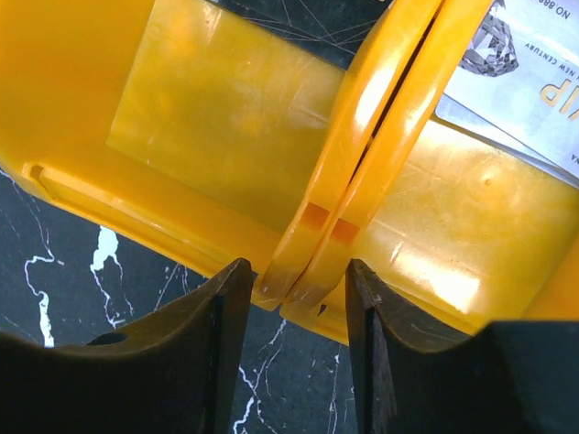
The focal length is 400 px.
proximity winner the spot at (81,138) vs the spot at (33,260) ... the spot at (81,138)
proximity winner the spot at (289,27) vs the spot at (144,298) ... the spot at (289,27)
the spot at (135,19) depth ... 17.4 centimeters
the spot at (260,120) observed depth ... 18.3 centimeters
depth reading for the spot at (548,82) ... 15.3 centimeters
